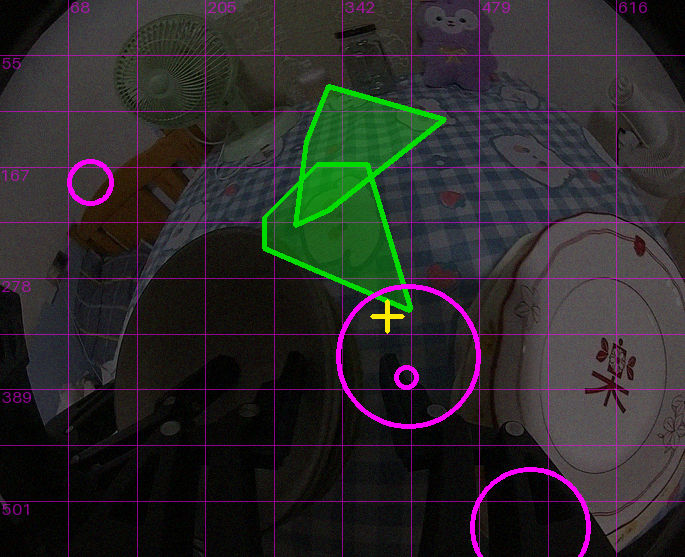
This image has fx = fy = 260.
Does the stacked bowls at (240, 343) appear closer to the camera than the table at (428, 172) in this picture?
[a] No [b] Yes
b
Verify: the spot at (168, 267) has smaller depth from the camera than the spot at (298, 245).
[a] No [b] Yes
b
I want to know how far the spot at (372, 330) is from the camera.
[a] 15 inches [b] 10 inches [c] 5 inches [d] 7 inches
d
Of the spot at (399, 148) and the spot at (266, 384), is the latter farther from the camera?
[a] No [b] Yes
a
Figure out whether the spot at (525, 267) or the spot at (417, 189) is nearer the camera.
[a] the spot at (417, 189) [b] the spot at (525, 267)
b
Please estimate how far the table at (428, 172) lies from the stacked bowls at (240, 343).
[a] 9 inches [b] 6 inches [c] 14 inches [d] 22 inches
a
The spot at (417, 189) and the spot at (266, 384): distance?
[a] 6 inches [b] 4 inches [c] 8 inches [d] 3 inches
c
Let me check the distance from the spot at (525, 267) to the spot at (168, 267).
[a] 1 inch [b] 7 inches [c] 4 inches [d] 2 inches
b
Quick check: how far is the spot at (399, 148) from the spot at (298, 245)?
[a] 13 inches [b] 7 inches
b
